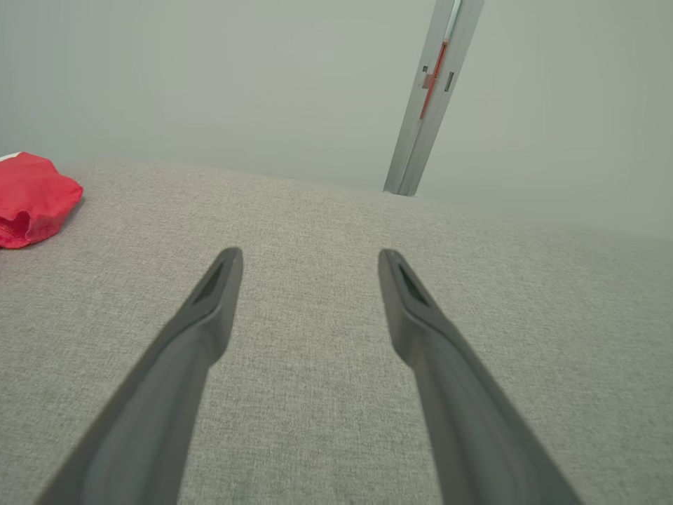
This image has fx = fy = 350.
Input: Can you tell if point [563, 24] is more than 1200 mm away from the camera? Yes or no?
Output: no
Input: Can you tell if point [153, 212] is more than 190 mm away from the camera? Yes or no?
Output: yes
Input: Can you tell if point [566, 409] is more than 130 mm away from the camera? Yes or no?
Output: yes
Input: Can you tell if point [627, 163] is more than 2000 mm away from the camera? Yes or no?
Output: no
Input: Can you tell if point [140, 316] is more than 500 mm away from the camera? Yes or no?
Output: no
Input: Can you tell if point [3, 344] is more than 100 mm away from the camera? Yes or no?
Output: yes
